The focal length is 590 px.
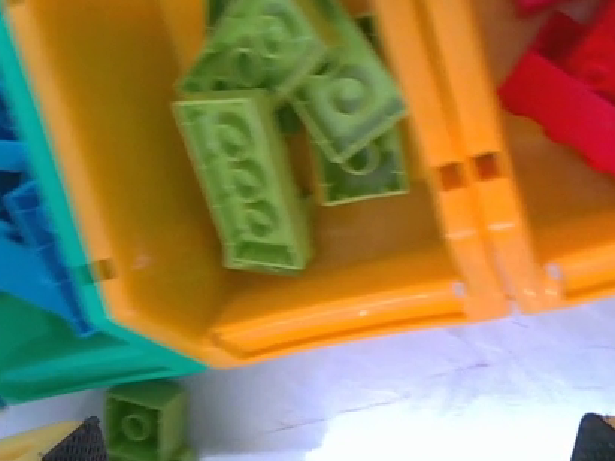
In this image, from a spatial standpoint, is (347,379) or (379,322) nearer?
(379,322)

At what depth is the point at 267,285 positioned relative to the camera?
24.3cm

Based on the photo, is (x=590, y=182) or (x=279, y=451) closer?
(x=590, y=182)

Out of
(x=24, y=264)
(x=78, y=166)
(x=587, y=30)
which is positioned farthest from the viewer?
(x=24, y=264)

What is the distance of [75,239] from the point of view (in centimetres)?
19.2

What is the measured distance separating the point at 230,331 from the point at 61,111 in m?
0.096

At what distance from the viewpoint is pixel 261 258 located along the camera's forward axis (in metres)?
0.215

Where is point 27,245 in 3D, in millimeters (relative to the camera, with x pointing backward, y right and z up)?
(-244, -115, -6)

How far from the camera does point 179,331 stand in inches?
8.22

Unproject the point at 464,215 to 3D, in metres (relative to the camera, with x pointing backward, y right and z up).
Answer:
(-0.150, 0.041, 0.004)

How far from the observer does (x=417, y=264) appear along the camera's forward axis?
214 millimetres

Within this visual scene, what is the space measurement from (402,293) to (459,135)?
0.068 m

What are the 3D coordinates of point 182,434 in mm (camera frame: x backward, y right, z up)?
(-292, -61, -101)

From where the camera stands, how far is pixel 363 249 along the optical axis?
24.1 centimetres

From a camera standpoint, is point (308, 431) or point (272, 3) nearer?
point (272, 3)

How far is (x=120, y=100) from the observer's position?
20.7 centimetres

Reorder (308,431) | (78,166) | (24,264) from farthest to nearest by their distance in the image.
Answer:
(308,431) > (24,264) > (78,166)

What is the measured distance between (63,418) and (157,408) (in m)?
0.085

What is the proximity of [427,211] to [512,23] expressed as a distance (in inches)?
2.95

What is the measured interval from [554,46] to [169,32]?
152mm

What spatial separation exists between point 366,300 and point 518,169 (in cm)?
7.5

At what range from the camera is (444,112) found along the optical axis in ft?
0.477

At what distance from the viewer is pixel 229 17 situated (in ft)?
0.617
